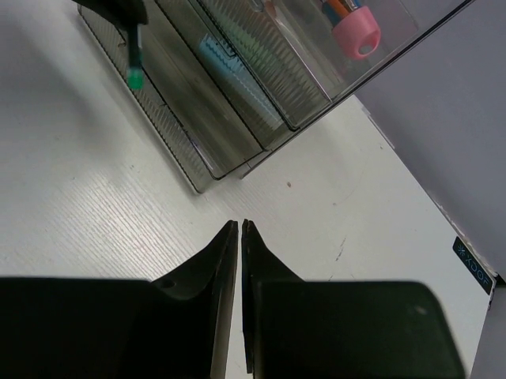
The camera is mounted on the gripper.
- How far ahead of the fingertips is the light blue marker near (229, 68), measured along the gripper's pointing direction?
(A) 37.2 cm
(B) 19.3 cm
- (B)
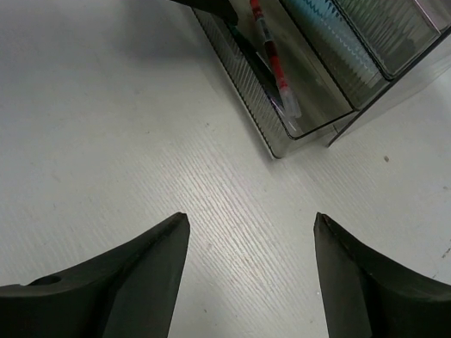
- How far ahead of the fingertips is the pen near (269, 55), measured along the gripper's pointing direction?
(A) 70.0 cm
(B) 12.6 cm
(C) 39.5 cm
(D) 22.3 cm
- (D)
